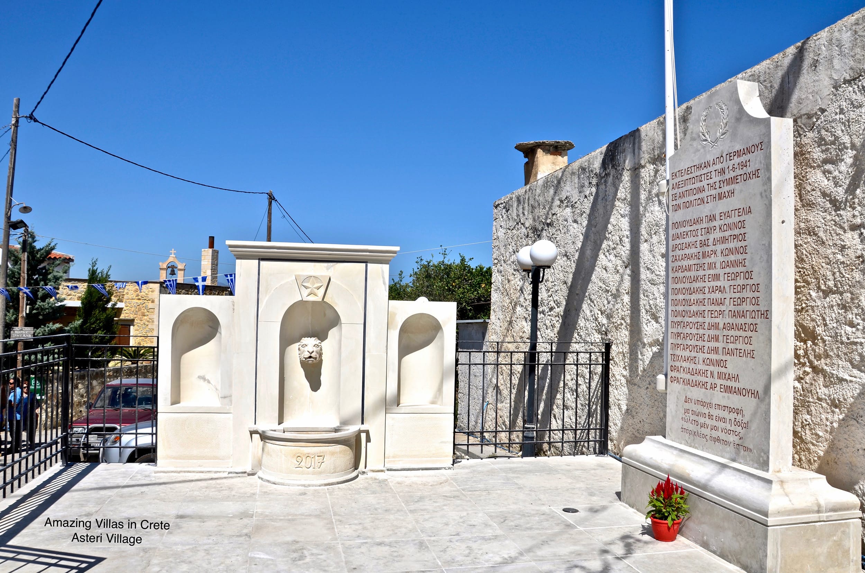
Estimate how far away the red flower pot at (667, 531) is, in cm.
487.1
